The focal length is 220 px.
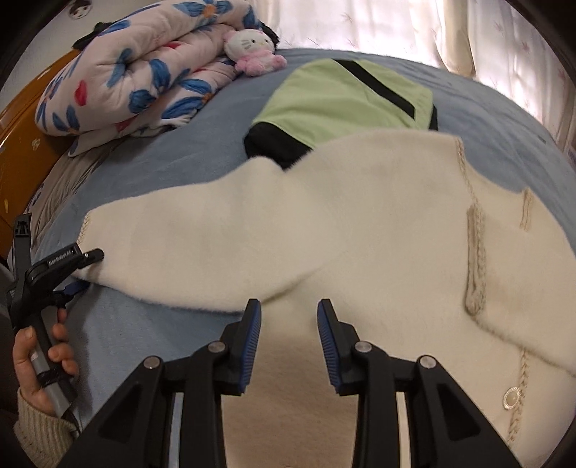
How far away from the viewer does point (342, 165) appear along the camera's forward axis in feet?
0.753

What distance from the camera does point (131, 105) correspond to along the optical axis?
0.294 meters

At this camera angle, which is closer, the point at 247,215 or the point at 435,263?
the point at 435,263

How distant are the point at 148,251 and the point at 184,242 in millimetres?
53

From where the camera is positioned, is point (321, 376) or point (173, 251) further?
point (173, 251)

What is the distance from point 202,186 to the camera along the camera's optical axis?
258mm

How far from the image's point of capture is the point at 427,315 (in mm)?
145

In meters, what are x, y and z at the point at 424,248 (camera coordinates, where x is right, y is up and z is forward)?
(0.124, 0.000, 0.175)

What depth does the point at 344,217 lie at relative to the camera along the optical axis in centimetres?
20.3

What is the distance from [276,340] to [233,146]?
0.986 feet

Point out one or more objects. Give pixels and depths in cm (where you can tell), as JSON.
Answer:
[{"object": "pink plush toy", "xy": [251, 50]}, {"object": "rolled flowered quilt", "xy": [136, 72]}, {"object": "cream fuzzy cardigan", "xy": [360, 230], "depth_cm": 19.3}, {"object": "blue bedspread", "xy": [179, 151], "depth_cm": 35.2}]

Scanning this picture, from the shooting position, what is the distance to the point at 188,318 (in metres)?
0.181

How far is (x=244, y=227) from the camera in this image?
7.99 inches

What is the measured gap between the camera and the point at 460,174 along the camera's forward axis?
0.698 ft

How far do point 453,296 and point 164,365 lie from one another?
20.6 cm

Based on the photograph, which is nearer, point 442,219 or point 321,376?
point 321,376

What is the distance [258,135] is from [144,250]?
0.203 metres

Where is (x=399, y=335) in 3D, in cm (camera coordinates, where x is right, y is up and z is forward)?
(8.3, -6.6, 14.2)
